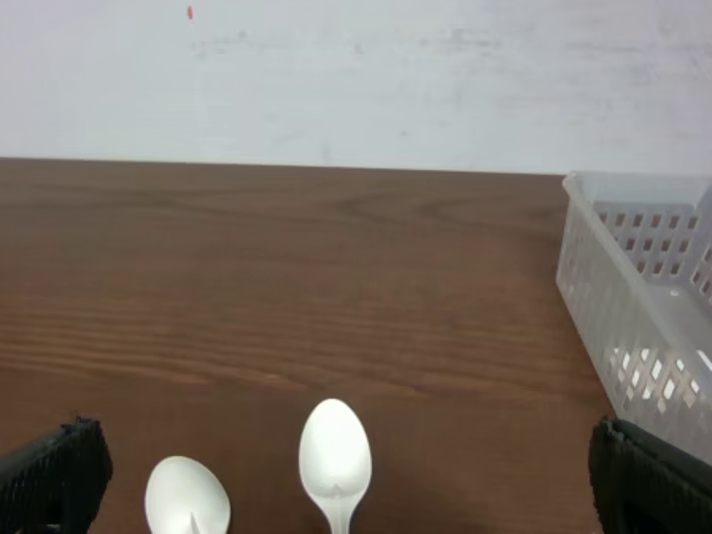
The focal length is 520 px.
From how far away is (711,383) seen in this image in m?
0.214

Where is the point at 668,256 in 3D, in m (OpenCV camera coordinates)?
(0.242, -0.008, 0.405)

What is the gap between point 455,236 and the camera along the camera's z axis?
0.481 metres

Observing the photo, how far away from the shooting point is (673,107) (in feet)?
1.798

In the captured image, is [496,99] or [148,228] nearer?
[148,228]

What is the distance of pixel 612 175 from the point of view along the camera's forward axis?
376 mm

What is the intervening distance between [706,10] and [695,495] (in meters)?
0.583

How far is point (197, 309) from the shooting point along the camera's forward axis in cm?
38.0

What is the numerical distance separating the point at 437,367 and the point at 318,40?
1.149 feet

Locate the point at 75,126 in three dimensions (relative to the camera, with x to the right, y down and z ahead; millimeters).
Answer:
(-326, -163, 587)

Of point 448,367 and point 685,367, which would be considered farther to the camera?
point 448,367

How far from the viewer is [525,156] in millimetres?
584

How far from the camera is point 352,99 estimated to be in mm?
547

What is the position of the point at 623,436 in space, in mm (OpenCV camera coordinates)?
(44, 28, 85)

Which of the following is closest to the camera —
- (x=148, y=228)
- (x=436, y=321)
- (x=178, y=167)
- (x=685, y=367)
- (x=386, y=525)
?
(x=685, y=367)

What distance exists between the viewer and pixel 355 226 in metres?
0.491

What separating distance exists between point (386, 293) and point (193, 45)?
33.4cm

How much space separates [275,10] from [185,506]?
0.442 metres

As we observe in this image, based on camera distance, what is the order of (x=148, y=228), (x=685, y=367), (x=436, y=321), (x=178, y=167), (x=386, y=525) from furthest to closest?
(x=178, y=167) > (x=148, y=228) > (x=436, y=321) > (x=386, y=525) > (x=685, y=367)

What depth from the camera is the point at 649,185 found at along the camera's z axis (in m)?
0.377

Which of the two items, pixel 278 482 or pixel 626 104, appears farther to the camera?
pixel 626 104

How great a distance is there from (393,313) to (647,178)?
0.208m

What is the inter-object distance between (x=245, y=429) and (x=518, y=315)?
0.214 m
